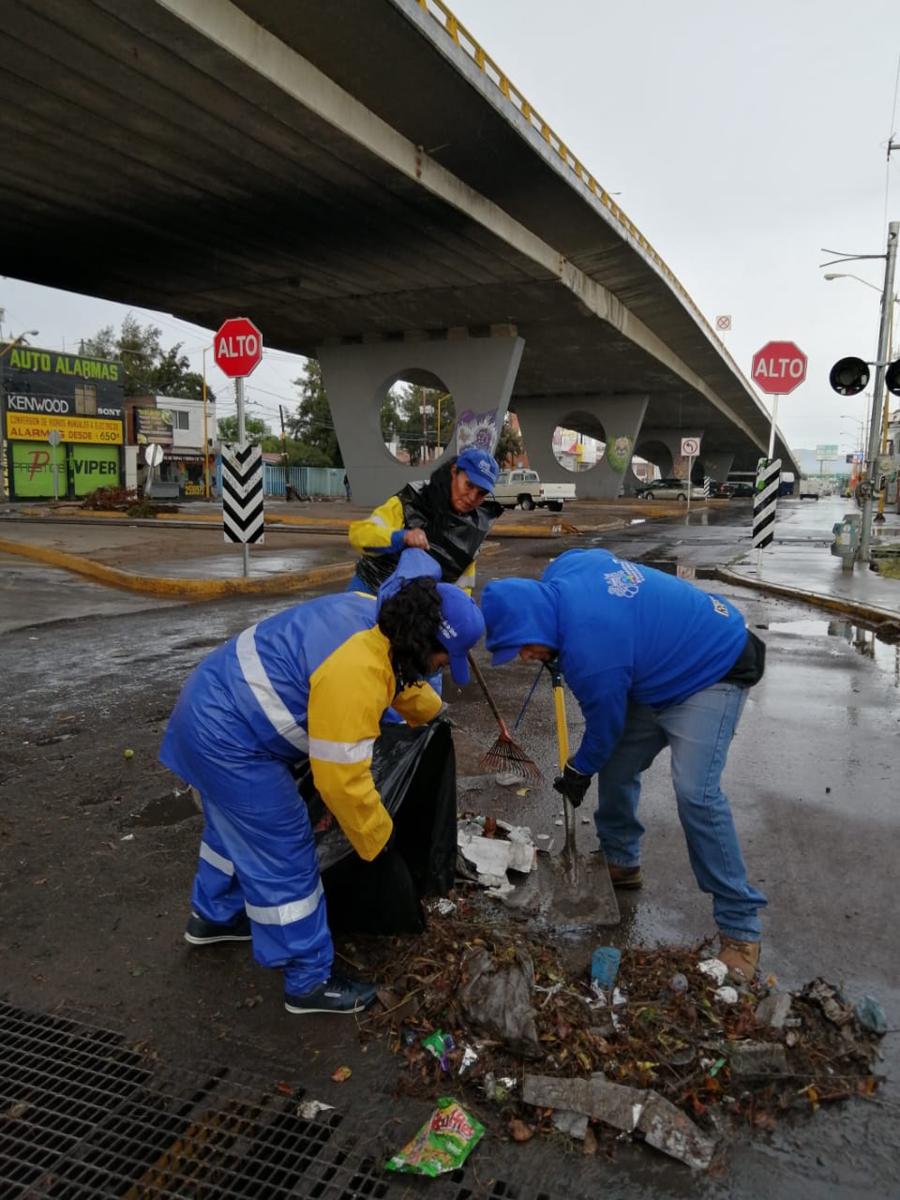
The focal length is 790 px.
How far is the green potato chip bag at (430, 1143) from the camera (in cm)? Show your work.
Edges: (453, 1099), (391, 1172)
Real size ≈ 22.3 cm
Size in the image = √((453 − 391)² + (1172 − 1099)²) = 96 px
Distance from the camera = focal length × real size ÷ size in the image = 790 × 22.3 ÷ 96 = 183.5 cm
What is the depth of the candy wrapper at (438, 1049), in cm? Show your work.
Edges: (423, 1040), (449, 1070)
Real size ≈ 10.7 cm
Size in the image = √((449 − 423)² + (1070 − 1040)²) = 40 px
Distance from the camera = focal length × real size ÷ size in the image = 790 × 10.7 ÷ 40 = 211.3 cm
